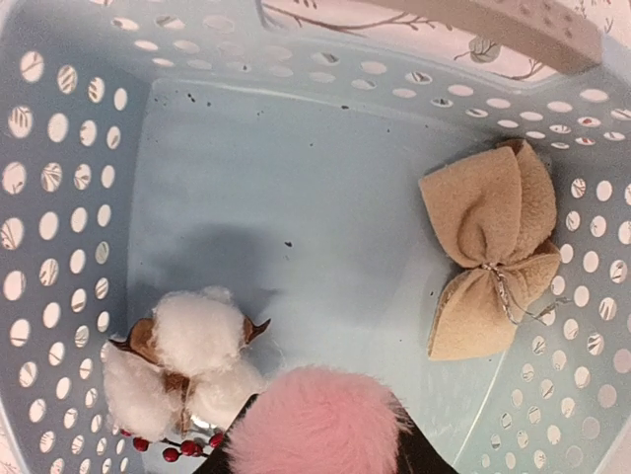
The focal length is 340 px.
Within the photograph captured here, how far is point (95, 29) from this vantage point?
0.229 feet

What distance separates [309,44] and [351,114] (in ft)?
0.161

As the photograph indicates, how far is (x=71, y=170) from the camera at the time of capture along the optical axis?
88 mm

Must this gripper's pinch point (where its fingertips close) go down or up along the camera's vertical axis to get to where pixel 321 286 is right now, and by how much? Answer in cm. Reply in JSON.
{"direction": "up", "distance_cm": 3.0}

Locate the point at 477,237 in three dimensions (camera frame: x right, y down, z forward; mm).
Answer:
(64, 1, 124)

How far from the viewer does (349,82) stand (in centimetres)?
10.9

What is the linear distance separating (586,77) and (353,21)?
62 millimetres

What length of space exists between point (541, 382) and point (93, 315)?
199mm

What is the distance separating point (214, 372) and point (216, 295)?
0.030 metres

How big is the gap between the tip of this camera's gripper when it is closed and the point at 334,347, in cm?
5.3

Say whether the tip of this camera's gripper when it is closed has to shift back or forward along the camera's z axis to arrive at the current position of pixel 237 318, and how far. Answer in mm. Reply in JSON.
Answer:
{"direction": "forward", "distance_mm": 26}

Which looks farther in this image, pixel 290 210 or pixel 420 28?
pixel 290 210

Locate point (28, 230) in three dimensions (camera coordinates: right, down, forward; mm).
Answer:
(-83, -1, 72)

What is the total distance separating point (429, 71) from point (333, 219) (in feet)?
0.231

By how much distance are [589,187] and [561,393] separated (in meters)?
0.092

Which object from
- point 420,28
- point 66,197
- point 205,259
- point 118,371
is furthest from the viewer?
point 205,259

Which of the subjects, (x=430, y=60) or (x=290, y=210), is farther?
(x=290, y=210)

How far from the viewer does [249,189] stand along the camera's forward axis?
0.135 metres

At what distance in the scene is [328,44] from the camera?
0.083 metres

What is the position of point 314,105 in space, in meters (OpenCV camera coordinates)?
(-0.001, -0.053, 0.130)

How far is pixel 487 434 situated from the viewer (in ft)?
0.493

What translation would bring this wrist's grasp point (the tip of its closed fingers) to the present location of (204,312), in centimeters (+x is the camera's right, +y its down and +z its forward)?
(-4.1, -2.5, 1.8)

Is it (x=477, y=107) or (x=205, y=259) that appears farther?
(x=205, y=259)

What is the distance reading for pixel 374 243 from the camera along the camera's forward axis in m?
0.140

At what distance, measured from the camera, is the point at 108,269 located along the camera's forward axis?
120 millimetres

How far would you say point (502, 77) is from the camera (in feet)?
0.257

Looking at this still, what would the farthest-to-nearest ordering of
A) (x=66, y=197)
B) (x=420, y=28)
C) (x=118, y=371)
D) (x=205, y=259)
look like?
(x=205, y=259)
(x=118, y=371)
(x=66, y=197)
(x=420, y=28)
